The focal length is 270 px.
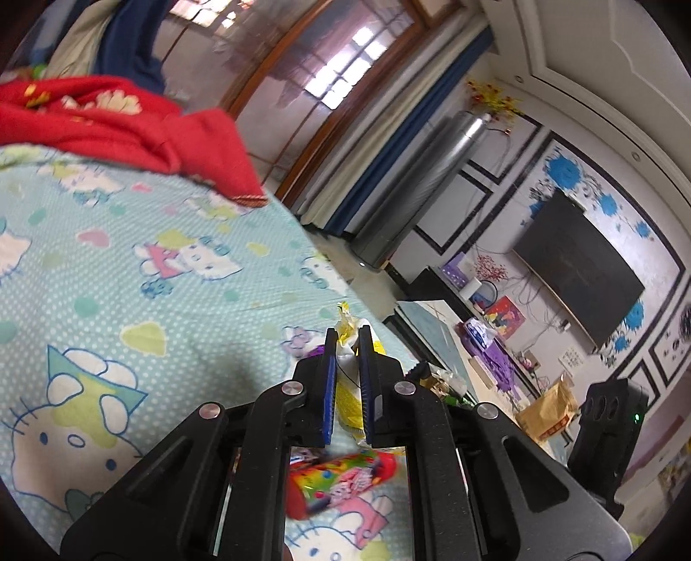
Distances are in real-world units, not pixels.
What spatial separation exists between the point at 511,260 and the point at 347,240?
162.0 centimetres

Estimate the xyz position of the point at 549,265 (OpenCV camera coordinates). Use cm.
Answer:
(173.5, -8.2, 178.0)

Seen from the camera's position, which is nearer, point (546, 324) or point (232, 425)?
point (232, 425)

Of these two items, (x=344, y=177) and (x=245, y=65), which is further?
(x=344, y=177)

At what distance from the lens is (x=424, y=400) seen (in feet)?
0.24

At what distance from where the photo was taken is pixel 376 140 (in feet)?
6.07

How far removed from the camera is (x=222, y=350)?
0.19 metres

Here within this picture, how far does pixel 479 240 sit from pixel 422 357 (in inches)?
70.48

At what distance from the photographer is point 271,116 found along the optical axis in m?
1.58

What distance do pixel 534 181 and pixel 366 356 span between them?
107.24 inches

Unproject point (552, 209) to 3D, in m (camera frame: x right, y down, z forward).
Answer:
(1.834, -0.582, 1.775)

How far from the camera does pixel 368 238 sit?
8.166 feet

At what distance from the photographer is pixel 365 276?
2.33 metres

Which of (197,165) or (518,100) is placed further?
(518,100)

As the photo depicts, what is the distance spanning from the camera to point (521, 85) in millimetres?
1857

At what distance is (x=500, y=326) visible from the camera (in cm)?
201.2

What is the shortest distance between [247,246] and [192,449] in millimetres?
315
